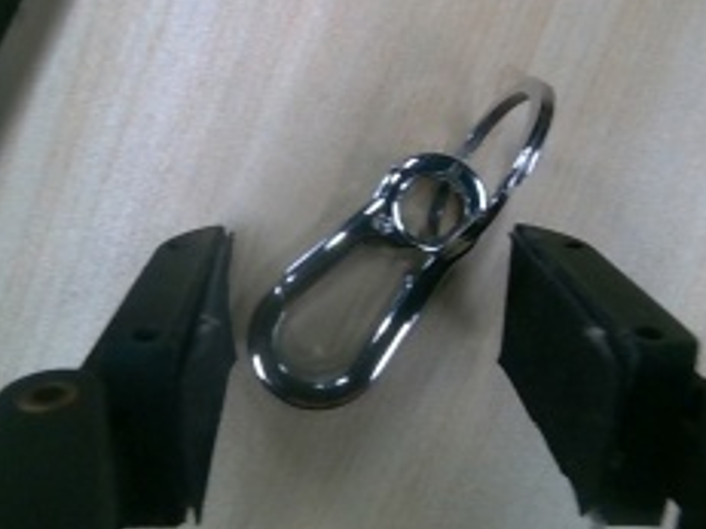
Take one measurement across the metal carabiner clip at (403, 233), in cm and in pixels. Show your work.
Real size ≈ 6.8 cm
Edges: (275, 394), (523, 84)
Size in pixels = √((523 - 275)² + (394 - 84)²) = 397 px
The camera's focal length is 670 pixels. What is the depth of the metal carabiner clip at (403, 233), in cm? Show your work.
Depth = focal length · real size / size in pixels = 670 · 6.8 / 397 = 11.5 cm
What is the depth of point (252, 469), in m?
0.114
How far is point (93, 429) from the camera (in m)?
0.061
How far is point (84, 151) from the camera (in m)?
0.111
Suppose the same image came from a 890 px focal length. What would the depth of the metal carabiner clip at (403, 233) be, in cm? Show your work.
Depth = focal length · real size / size in pixels = 890 · 6.8 / 397 = 15.2 cm
